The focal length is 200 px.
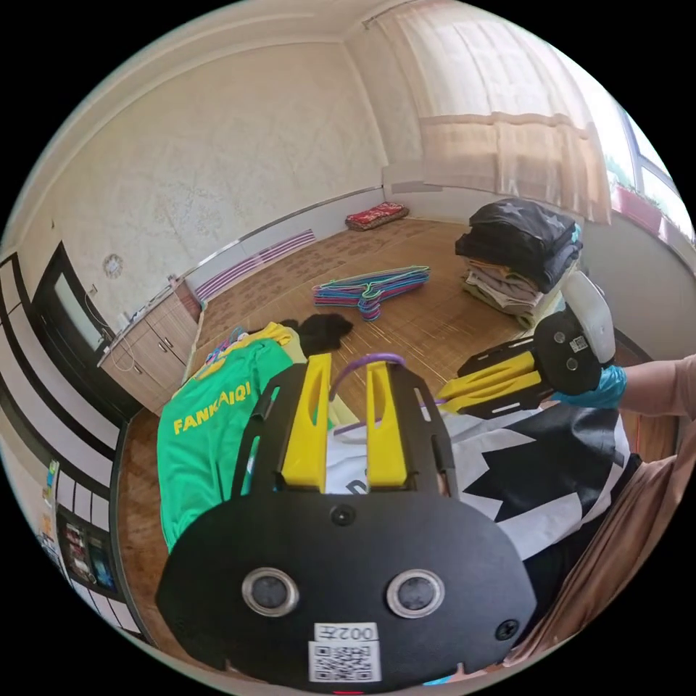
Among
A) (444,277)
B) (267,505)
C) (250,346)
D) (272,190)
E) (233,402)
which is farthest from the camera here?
(272,190)

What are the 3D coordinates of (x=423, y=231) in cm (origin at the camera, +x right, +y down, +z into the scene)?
(66.0, -108.4, 158.4)

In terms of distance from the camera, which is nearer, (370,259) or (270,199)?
(370,259)

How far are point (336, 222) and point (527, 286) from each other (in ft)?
7.909

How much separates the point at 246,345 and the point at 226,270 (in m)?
1.780

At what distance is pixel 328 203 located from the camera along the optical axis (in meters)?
2.116

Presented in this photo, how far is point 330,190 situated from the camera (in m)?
2.036

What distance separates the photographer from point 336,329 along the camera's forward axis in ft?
2.568

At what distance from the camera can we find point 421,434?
7.3cm

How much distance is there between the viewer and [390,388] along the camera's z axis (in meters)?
0.096

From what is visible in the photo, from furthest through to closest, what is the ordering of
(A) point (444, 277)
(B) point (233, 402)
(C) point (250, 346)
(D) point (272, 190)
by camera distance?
(D) point (272, 190) > (A) point (444, 277) > (C) point (250, 346) > (B) point (233, 402)

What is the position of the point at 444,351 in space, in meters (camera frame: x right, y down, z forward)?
(0.299, -0.002, 0.613)

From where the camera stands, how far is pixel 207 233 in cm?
167.2

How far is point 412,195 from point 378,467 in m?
2.816

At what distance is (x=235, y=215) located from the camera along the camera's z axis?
67.93 inches

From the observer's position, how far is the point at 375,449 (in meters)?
0.070

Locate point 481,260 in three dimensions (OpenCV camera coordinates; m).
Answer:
(0.489, -0.342, 0.625)

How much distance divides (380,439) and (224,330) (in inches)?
59.27

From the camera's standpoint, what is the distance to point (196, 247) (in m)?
1.690

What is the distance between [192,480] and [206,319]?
1624mm

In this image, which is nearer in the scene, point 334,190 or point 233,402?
point 233,402

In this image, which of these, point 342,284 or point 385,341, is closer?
point 385,341

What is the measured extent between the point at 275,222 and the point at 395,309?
6.629 ft
